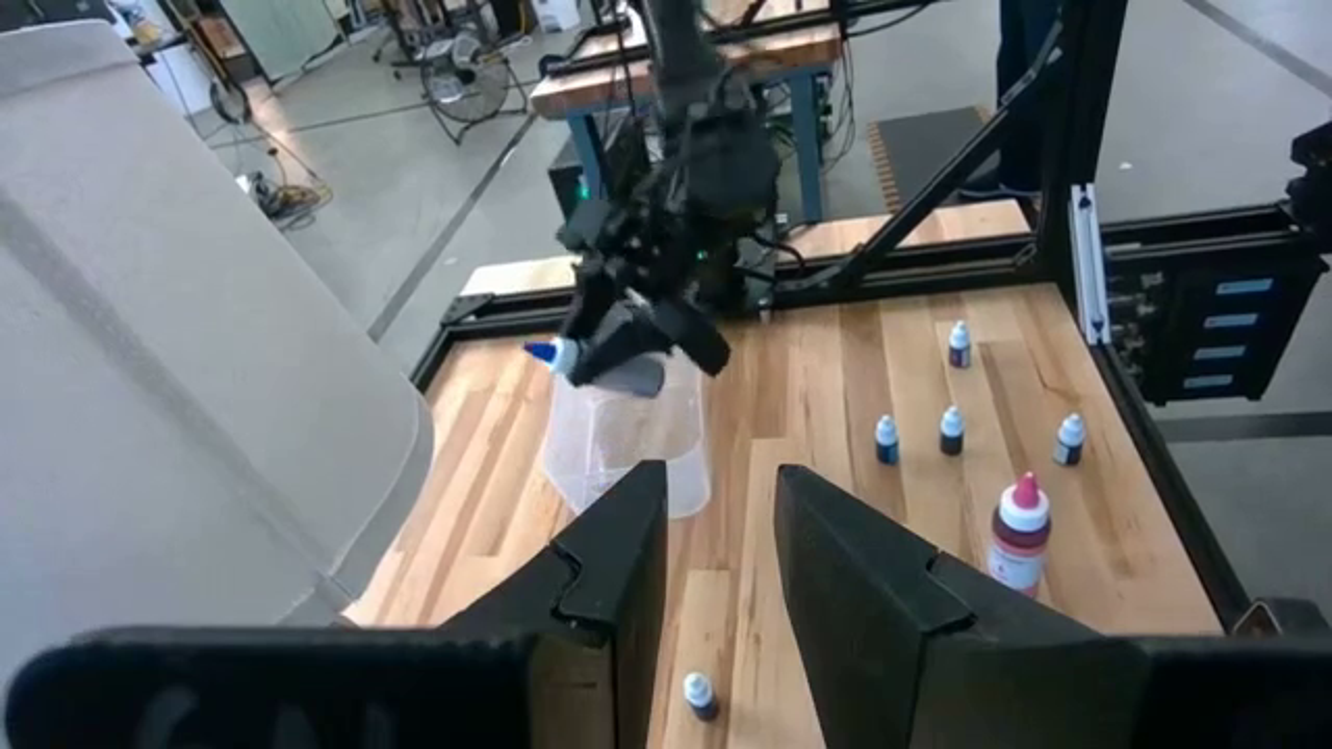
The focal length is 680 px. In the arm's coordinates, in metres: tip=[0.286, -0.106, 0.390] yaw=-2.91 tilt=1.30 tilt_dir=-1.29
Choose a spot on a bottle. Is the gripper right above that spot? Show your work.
Bottle: pixel (1020, 523)
Going straight down, the gripper lands: below the picture
Gap right in the picture ~ 0.169 m
Gap up in the picture ~ 0.218 m
Picture right, in the arm's axes = (cos(yaw), sin(yaw)) = (cos(-2.91), sin(-2.91)) = (-0.973, -0.230)
Picture up, in the arm's axes = (-sin(yaw), cos(yaw)) = (0.230, -0.973)
Move = gap right * picture right + gap up * picture up = 0.169 * (-0.973, -0.230) + 0.218 * (0.230, -0.973) = (-0.114, -0.251) m
New position = tip + move = (0.286, -0.106) + (-0.114, -0.251) = (0.172, -0.357) m
Length of the move = sqrt((-0.114)**2 + (-0.251)**2) = 0.276 m
Lined up (within 0.02 m)? 0.276 >= 0.02, so no
